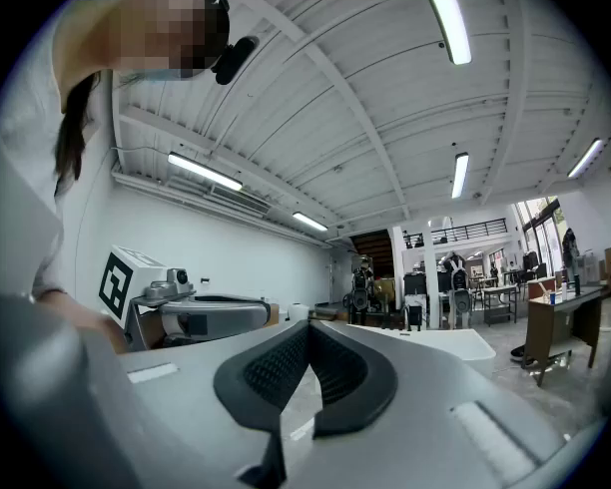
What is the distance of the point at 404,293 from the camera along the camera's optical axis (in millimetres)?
3260

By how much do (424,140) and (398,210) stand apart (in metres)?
2.141

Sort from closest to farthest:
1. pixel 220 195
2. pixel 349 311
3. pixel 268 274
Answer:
1. pixel 220 195
2. pixel 349 311
3. pixel 268 274

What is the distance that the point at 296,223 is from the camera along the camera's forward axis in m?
4.295

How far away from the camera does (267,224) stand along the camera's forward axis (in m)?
3.562

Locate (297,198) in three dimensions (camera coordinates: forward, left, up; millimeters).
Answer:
(2789, 163, 877)

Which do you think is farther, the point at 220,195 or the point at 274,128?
the point at 220,195

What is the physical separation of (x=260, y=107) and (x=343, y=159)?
1.311 m

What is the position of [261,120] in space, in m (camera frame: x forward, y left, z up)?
(1.435, 0.524, 1.440)

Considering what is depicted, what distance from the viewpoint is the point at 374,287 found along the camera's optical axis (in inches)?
145.67

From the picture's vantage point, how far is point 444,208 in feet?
9.059

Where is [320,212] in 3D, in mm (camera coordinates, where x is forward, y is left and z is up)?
(3375, -349, 736)

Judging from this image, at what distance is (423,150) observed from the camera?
1594 millimetres

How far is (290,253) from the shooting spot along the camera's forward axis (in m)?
4.564

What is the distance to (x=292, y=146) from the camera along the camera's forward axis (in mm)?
1821

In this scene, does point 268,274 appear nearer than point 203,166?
No

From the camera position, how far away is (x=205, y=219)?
9.688ft

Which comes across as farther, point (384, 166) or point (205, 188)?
point (205, 188)

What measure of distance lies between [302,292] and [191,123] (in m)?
4.692

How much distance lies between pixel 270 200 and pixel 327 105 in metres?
2.142

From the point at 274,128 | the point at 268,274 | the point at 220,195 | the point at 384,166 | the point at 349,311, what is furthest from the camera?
the point at 268,274

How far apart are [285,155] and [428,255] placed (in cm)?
366.8

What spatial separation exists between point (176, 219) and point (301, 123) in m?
2.879
